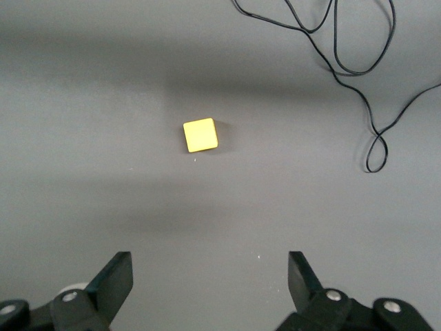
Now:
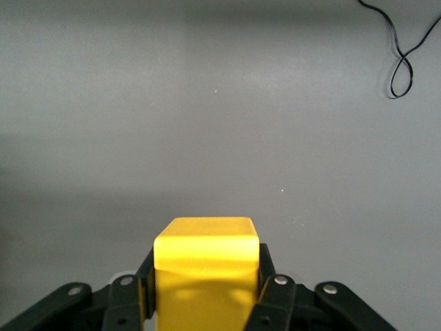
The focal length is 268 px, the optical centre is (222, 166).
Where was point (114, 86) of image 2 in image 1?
[93, 150]
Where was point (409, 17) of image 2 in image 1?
[384, 98]
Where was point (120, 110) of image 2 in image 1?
[98, 174]
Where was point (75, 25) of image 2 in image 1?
[55, 89]
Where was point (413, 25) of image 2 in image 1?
[387, 106]
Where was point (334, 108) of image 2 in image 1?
[311, 180]
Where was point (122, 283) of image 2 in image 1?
on the gripper
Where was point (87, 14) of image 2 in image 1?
[68, 80]
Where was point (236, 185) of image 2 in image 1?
[213, 250]
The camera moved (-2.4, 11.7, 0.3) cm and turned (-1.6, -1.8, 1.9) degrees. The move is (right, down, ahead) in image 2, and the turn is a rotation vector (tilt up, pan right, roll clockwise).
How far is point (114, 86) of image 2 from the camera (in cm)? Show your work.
In image 1: (93, 150)
Lens distortion: small
With the camera's turn undone = (93, 150) rotated by (1.6, 1.8, -1.9) degrees = (102, 147)
Shift in y = 147 - 86 = 61 px
Pixels from centre = 147 - 166 = -19 px
Depth = (focal length * move down - pixels from centre * move ahead) / shift = (268 * 11.7 - (-19) * 0.3) / 61 = (3135.6 - (-5.7)) / 61 = 3141.3 / 61 = 51.5 cm
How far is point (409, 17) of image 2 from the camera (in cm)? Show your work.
In image 1: (384, 98)
Lens distortion: small
With the camera's turn undone = (384, 98) rotated by (1.6, 1.8, -1.9) degrees = (395, 83)
Shift in y = 83 - 17 = 66 px
Pixels from centre = 83 - 166 = -83 px
Depth = (focal length * move down - pixels from centre * move ahead) / shift = (268 * 11.7 - (-83) * 0.3) / 66 = (3135.6 - (-24.9)) / 66 = 3160.5 / 66 = 47.9 cm
